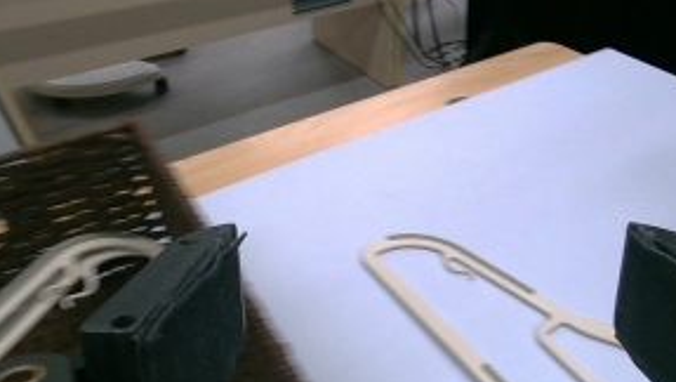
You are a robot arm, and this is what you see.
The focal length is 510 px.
Prompt: Let me know the depth of the spot at pixel [512, 338].
A: 52.6 cm B: 33.1 cm
Response: B

Prompt: How far does the camera sit from the spot at pixel [418, 260]?
A: 72.9 cm B: 39.2 cm
Response: B

Prompt: Not the pixel distance, the real one: how far is the spot at pixel [512, 338] from the spot at pixel [561, 307]?
A: 4.8 cm B: 2.9 cm
Response: A

Prompt: Which lies at the greater depth: the spot at pixel [561, 307] or the spot at pixel [62, 116]?
A: the spot at pixel [561, 307] B: the spot at pixel [62, 116]
Response: B

